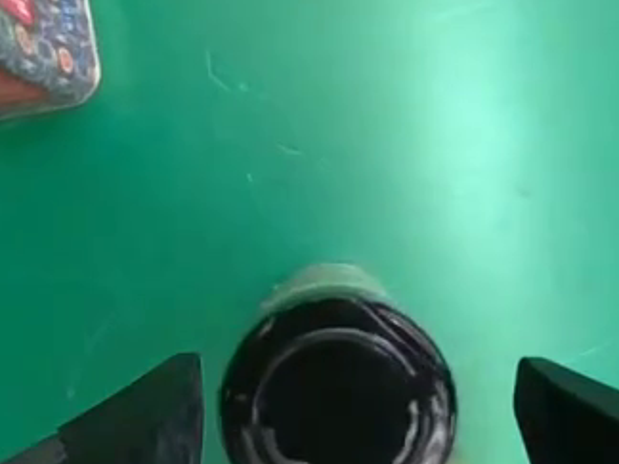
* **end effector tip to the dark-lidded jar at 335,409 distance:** 8 mm
